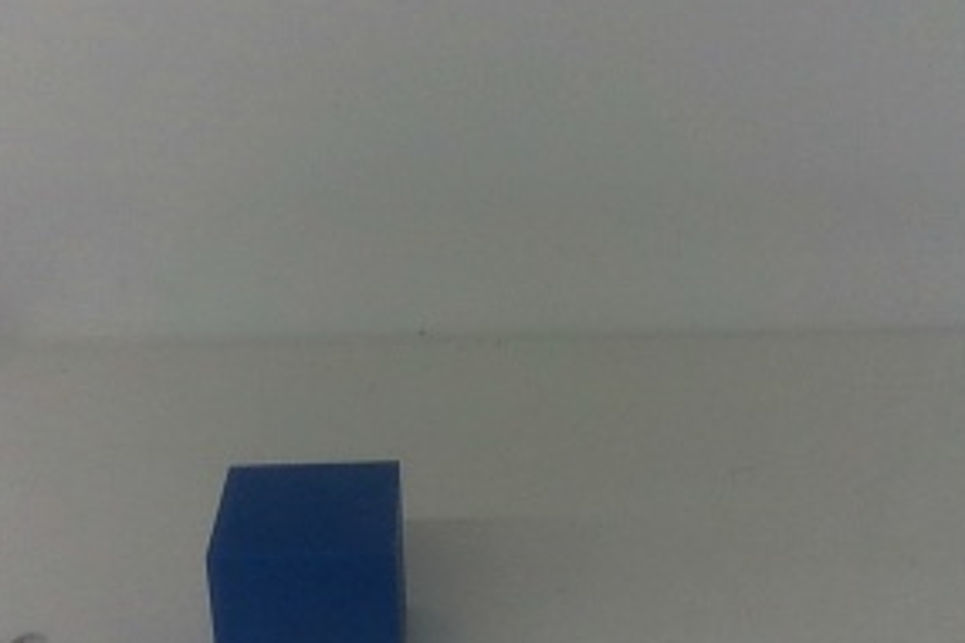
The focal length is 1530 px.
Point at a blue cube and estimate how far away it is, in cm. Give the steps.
Pixel: (306, 533)
Endpoints: (211, 587), (401, 587)
Size in the image = 401 - 211 = 190 px
True size: about 5.0 cm
Depth = focal length * true size / size in the image = 1530 * 5.0 / 190 = 40.3 cm
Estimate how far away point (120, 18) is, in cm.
59.2
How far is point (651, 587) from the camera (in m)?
0.479
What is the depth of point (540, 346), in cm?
63.6
